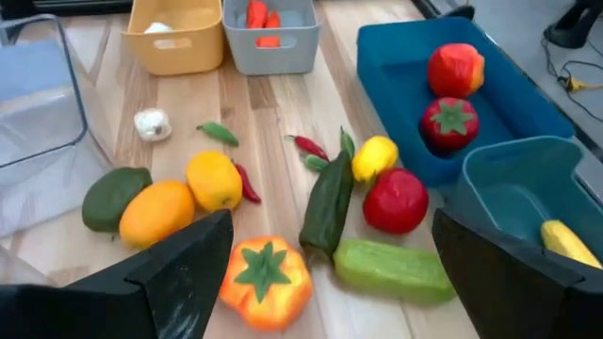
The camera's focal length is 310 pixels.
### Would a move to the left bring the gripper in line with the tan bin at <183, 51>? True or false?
True.

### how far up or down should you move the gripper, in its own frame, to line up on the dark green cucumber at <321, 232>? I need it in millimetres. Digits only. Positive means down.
+107

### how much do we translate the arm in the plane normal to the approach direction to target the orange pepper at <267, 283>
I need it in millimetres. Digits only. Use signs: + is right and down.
-42, +113

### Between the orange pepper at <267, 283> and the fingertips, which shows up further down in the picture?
The orange pepper at <267, 283>.

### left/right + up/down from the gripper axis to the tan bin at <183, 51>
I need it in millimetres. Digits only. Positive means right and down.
-188, -63

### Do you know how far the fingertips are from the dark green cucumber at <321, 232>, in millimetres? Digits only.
199

